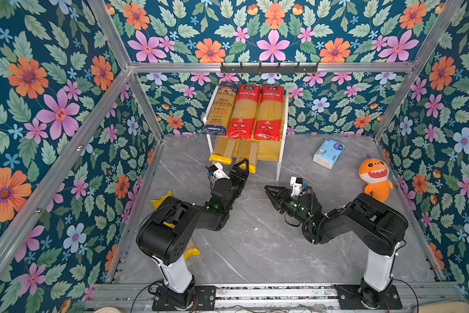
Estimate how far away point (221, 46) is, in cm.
89.5
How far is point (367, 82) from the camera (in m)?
1.025
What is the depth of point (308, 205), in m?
0.712
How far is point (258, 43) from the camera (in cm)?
88.8
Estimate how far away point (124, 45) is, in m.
0.894
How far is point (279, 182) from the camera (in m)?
1.050
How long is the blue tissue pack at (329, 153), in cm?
14.8
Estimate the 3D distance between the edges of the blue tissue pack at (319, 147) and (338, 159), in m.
0.103
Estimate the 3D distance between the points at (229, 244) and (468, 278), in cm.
81.4
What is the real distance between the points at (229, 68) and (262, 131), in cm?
35.8
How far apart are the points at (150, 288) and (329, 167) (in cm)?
86.4
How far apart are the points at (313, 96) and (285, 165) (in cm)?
35.3
